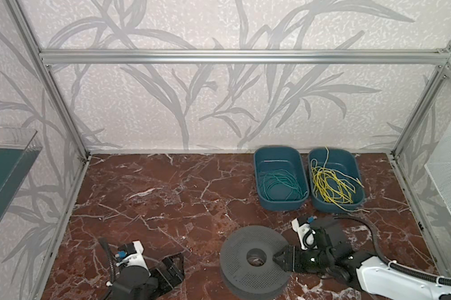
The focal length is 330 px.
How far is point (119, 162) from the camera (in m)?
1.206
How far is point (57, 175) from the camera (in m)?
1.115
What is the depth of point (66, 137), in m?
1.164
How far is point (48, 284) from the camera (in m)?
0.913
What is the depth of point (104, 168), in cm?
119.3
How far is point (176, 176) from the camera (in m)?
1.173
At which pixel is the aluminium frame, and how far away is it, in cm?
(73, 127), 115.7 cm
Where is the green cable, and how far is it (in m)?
(277, 189), 1.139 m
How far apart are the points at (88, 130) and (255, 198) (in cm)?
65.1
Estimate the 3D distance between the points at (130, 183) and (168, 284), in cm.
50.2
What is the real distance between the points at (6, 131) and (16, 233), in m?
0.278
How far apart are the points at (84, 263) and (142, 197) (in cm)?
27.1
